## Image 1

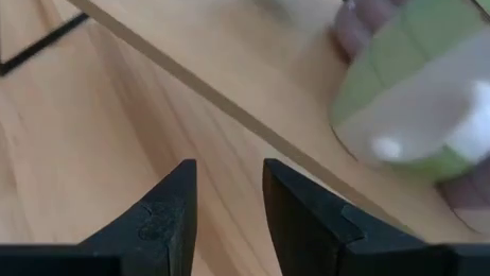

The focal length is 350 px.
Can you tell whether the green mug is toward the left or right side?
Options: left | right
right
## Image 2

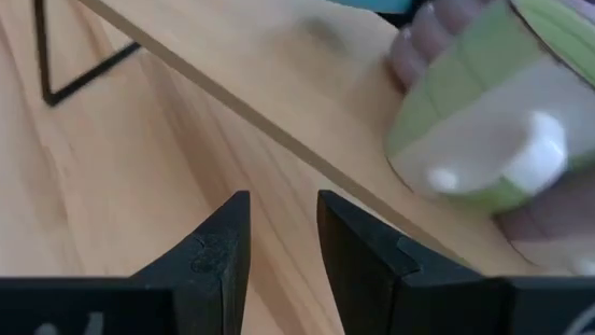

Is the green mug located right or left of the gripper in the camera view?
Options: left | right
right
